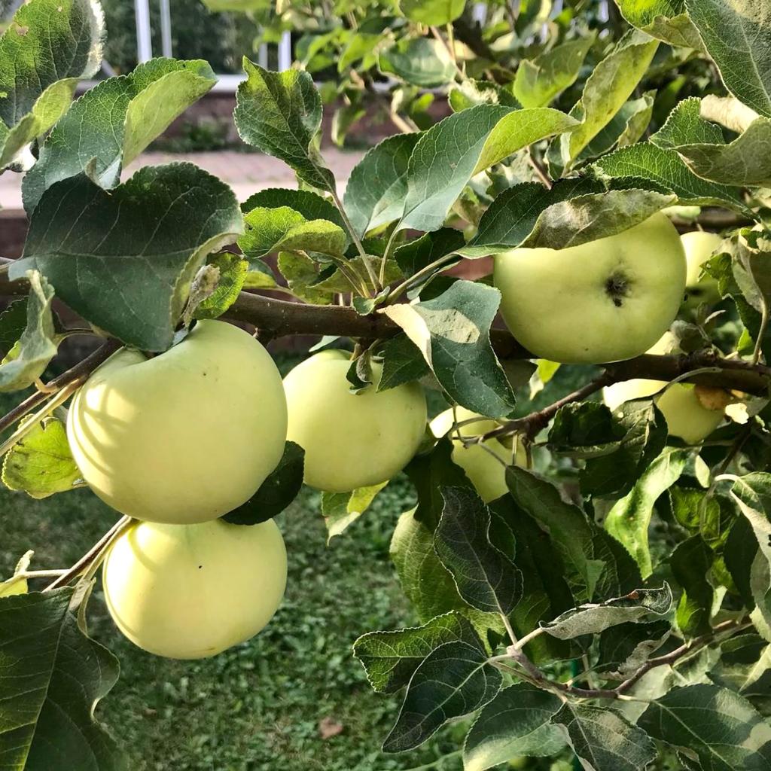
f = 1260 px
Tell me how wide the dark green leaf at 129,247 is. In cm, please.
6.2 cm
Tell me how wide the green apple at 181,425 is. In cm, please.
7.3 cm
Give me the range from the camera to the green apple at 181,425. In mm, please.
418 mm
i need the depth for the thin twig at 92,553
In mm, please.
521 mm
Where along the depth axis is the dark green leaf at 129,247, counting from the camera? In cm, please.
40.8 cm
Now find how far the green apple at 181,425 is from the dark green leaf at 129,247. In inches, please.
2.4 in
